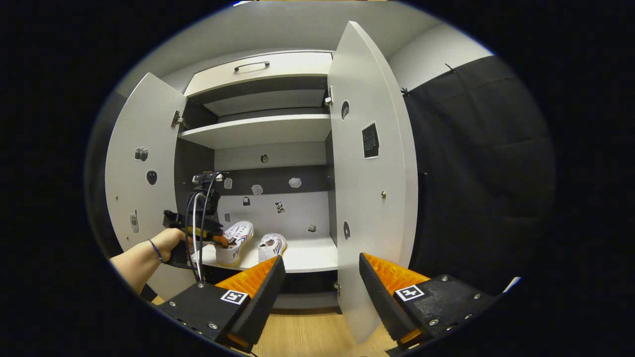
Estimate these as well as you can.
Let me check the distance from the point at column 351, row 215 to the point at column 187, row 191.
A: 0.533m
B: 1.189m
C: 0.796m
Answer: A
Let me check the distance from the point at column 355, row 116 to the point at column 279, row 70.
A: 0.198m
B: 0.342m
C: 0.114m
Answer: B
Let me check the distance from the point at column 435, row 128 to the point at column 376, row 218.
A: 0.448m
B: 0.948m
Answer: B
Report the depth value at the point at column 376, row 218.
A: 0.096m
B: 0.056m
C: 0.167m
Answer: C
in the picture how much farther away the point at column 279, row 70 is than the point at column 396, row 205
A: 0.215m
B: 0.048m
C: 0.130m
D: 0.079m
Answer: A
